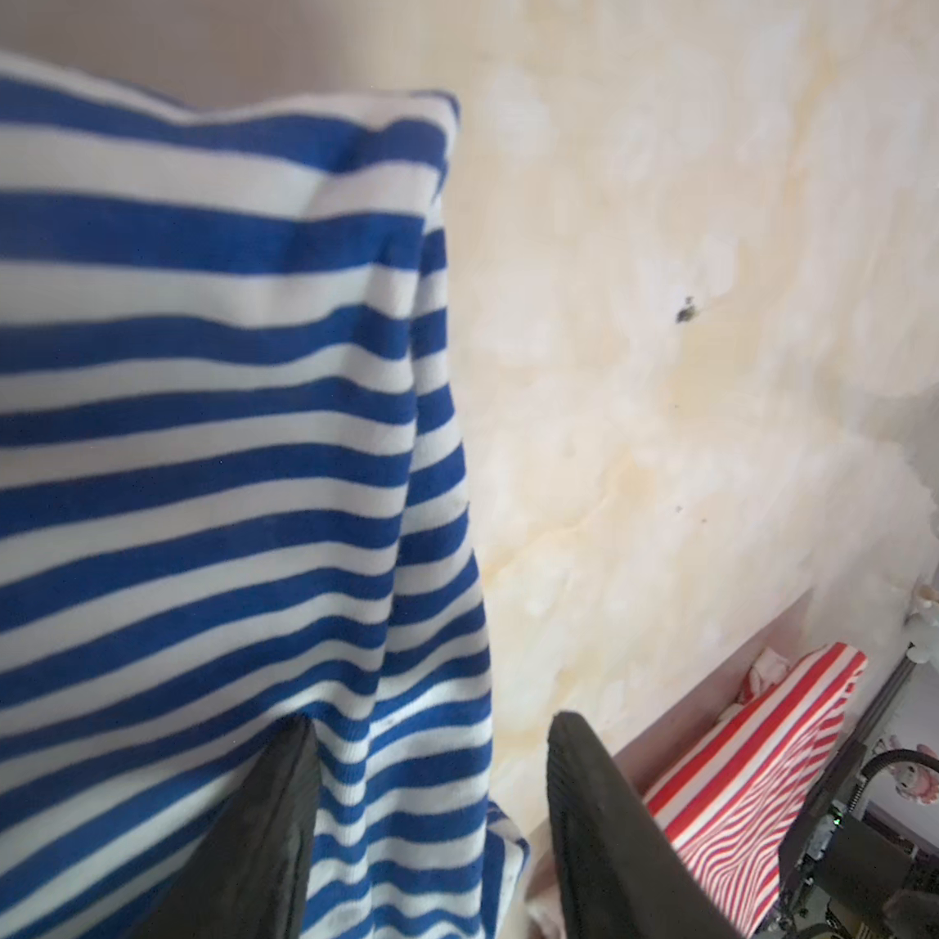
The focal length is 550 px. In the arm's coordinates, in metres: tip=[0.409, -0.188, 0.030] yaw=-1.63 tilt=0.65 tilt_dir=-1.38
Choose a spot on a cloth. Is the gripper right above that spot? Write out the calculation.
Cloth: at (51, 500)
Where the gripper would land: (398, 736)
Gap right in the picture: about -0.042 m
Gap up in the picture: about 0.053 m
Picture right, in the arm's axes = (cos(yaw), sin(yaw)) = (cos(-1.63), sin(-1.63)) = (-0.059, -0.998)
Picture up, in the arm's axes = (-sin(yaw), cos(yaw)) = (0.998, -0.059)
Move = gap right * picture right + gap up * picture up = -0.042 * (-0.059, -0.998) + 0.053 * (0.998, -0.059) = (0.055, 0.039) m
New position = tip + move = (0.409, -0.188) + (0.055, 0.039) = (0.464, -0.149) m
Distance to move = sqrt(0.055^2 + 0.039^2) = 0.067 m
Lined up (within 0.02 m)? 0.067 >= 0.02, so no
